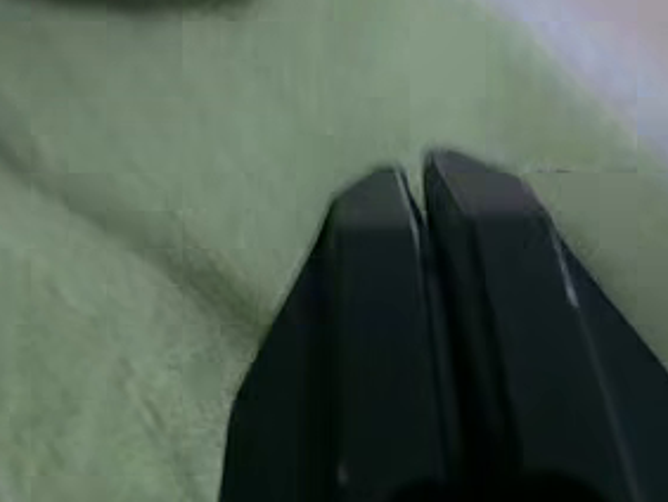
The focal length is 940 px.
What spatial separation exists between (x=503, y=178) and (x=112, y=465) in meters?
0.05

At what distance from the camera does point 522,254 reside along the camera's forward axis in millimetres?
73

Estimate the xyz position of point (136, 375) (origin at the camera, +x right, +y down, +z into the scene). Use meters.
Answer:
(-0.020, 0.012, 0.097)

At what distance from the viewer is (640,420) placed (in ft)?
0.21

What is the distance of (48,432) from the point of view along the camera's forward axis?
0.10 metres

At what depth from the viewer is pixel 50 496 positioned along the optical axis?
9.2 centimetres

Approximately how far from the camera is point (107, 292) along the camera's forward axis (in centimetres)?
10.4

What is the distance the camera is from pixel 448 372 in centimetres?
7.0

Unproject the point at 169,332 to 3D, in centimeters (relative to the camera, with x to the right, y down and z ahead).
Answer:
(-1.7, 0.8, 10.0)

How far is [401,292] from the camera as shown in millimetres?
71

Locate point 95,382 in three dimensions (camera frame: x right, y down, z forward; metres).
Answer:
(-0.024, 0.013, 0.097)

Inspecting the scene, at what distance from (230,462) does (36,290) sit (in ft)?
0.16

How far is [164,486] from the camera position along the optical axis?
89 millimetres

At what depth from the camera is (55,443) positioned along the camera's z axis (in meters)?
0.09
